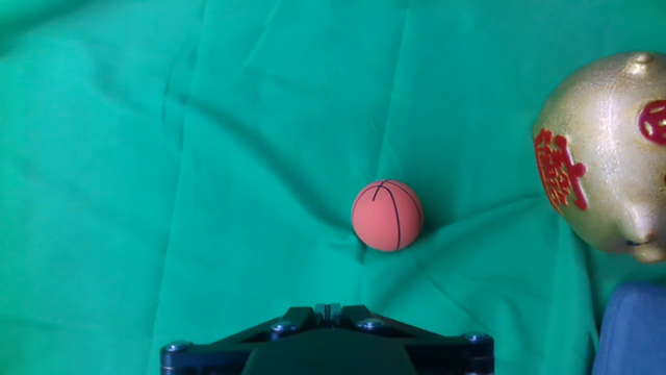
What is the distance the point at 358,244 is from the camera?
422 mm

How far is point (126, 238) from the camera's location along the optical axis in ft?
1.39

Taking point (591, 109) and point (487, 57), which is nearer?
point (591, 109)

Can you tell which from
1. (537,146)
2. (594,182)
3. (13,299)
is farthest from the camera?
(13,299)

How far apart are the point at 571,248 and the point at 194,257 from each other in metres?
0.34

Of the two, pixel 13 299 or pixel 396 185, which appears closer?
pixel 396 185

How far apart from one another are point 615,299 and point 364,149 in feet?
0.83

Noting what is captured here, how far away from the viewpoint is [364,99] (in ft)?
1.40

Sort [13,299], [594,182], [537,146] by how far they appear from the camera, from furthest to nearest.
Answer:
[13,299] → [537,146] → [594,182]

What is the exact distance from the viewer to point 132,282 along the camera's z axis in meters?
0.42

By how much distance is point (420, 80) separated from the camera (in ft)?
1.40

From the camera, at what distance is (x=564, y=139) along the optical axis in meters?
0.34

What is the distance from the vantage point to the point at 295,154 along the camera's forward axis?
1.397ft

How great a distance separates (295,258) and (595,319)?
27.5cm

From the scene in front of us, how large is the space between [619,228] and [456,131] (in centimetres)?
15.3

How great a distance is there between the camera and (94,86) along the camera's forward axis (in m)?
0.42

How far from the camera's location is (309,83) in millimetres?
427

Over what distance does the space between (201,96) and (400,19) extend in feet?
0.63

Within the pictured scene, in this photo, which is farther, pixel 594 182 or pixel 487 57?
pixel 487 57

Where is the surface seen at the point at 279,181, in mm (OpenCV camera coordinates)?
(-51, -1, 425)

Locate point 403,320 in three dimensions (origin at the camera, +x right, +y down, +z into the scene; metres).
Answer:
(0.061, 0.124, 0.425)

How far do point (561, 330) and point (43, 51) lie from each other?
0.53m

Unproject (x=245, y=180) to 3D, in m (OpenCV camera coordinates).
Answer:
(-0.082, -0.002, 0.425)
